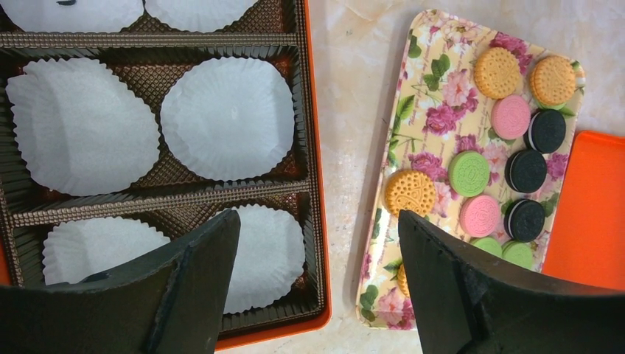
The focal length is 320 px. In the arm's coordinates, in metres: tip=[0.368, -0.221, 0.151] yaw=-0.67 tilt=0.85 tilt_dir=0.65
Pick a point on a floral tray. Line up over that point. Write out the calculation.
Floral tray: at (439, 127)
Going straight down, the gripper lands at: (285, 196)
Gap right in the picture ≈ 0.157 m
Gap up in the picture ≈ 0.059 m
Picture right, in the arm's axes = (cos(yaw), sin(yaw)) = (cos(-0.67), sin(-0.67)) = (0.784, -0.621)
Picture up, in the arm's axes = (-sin(yaw), cos(yaw)) = (0.621, 0.784)
Move = gap right · picture right + gap up · picture up = 0.157 · (0.784, -0.621) + 0.059 · (0.621, 0.784) = (0.160, -0.051) m
Goal = tip + move = (0.368, -0.221) + (0.160, -0.051) = (0.528, -0.272) m
Length of the move = √(0.160² + (-0.051)²) = 0.168 m
Lined up before moving (within 0.02 m)? 0.168 ≥ 0.02, so no
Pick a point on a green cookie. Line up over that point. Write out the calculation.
Green cookie: at (469, 169)
Going straight down, the gripper lands at: (285, 196)
Gap right in the picture ≈ 0.187 m
Gap up in the picture ≈ 0.018 m
Picture right, in the arm's axes = (cos(yaw), sin(yaw)) = (cos(-0.67), sin(-0.67)) = (0.784, -0.621)
Picture up, in the arm's axes = (-sin(yaw), cos(yaw)) = (0.621, 0.784)
Move = gap right · picture right + gap up · picture up = 0.187 · (0.784, -0.621) + 0.018 · (0.621, 0.784) = (0.158, -0.102) m
Goal = tip + move = (0.368, -0.221) + (0.158, -0.102) = (0.526, -0.323) m
Length of the move = √(0.158² + (-0.102)²) = 0.188 m
Lined up before moving (within 0.02 m)? 0.188 ≥ 0.02, so no
